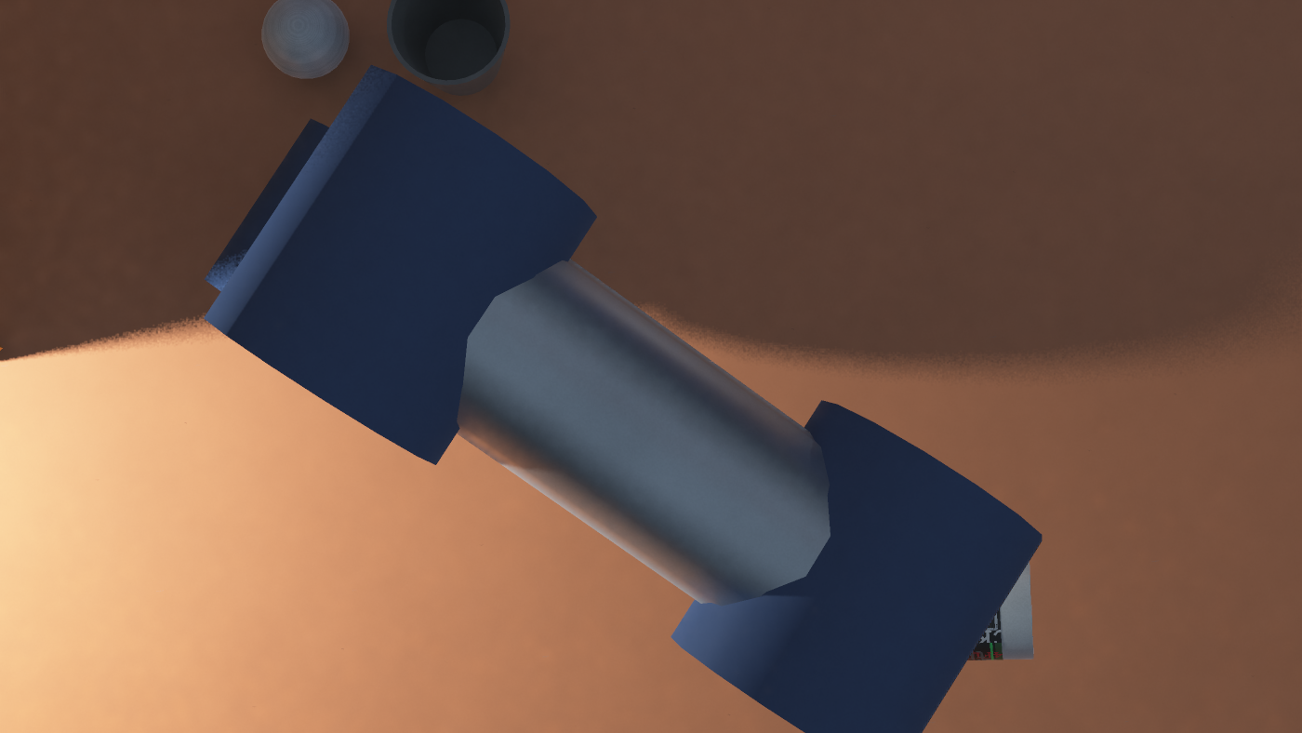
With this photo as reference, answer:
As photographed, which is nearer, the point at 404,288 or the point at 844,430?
the point at 404,288

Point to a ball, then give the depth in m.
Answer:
(305,37), 1.247 m

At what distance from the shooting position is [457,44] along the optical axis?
1299mm

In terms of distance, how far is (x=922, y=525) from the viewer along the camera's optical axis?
0.707 m

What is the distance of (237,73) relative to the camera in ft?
4.269

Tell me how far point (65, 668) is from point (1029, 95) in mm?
743

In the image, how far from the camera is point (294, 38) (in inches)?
49.08

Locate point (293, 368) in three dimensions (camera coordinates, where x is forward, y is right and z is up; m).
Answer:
(0.666, -0.123, -0.001)

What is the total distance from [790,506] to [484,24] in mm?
667

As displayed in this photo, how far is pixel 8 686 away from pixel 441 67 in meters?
0.497

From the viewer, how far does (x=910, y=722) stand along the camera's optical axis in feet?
2.368

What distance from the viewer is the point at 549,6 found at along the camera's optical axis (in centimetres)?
130.5

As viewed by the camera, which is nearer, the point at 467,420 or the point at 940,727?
the point at 467,420

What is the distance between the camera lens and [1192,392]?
4.231ft

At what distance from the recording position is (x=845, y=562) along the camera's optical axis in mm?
707

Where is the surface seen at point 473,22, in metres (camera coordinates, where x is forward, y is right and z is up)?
(1.300, -0.119, 0.230)

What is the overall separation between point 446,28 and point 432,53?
0.019 meters

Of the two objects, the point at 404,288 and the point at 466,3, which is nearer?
the point at 404,288
